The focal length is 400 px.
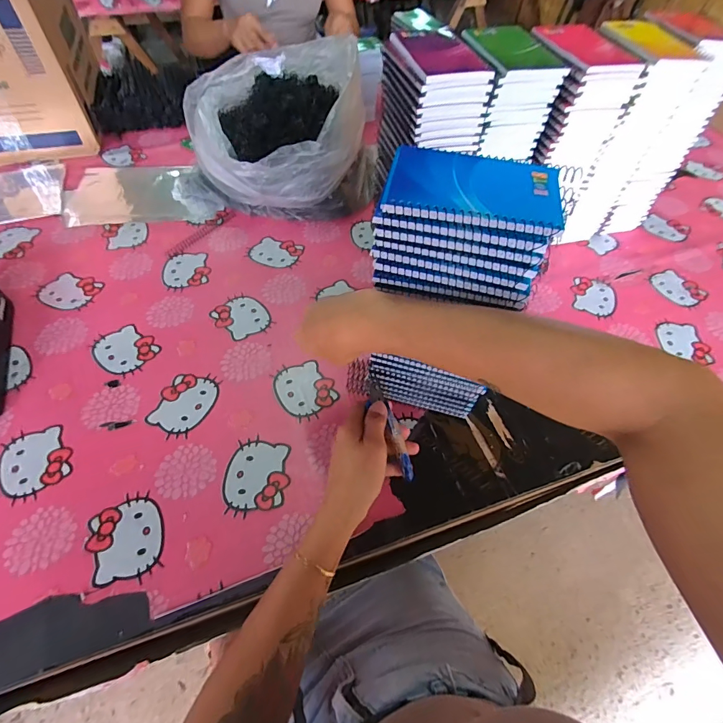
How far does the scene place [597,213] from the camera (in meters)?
0.680

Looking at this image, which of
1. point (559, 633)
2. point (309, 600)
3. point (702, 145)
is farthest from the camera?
point (559, 633)

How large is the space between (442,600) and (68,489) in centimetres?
51.2

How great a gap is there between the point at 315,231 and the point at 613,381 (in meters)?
0.574

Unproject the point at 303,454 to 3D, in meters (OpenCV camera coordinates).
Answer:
(-0.070, 0.112, 0.479)

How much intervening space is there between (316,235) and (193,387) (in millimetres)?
346

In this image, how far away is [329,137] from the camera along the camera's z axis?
0.626 metres

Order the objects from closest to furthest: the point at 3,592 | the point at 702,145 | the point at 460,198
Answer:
the point at 460,198 → the point at 3,592 → the point at 702,145

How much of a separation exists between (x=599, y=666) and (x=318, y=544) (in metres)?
1.274

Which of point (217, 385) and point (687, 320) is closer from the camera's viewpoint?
point (217, 385)

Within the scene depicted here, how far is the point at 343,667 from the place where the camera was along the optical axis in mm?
488

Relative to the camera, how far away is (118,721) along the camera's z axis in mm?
1002

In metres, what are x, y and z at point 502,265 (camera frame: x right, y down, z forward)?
(0.109, -0.074, 0.308)

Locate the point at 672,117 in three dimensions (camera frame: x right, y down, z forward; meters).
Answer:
(0.433, -0.340, 0.553)

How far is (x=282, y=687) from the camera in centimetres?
31.9

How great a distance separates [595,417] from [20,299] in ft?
2.484

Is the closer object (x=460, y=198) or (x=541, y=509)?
(x=460, y=198)

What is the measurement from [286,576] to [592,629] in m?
1.270

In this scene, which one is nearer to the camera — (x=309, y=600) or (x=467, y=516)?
(x=309, y=600)

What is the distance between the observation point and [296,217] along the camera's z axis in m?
0.718

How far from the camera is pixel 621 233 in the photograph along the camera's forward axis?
0.746 meters

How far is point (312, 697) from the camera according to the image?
47.2cm

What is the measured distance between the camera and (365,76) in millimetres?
733
